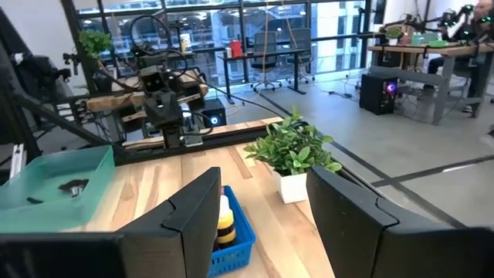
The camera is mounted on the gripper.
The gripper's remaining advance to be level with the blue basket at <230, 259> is 17.2 cm.
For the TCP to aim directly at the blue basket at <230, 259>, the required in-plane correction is 3.3 cm left and 22.4 cm down.
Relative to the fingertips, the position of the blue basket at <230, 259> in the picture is lower.
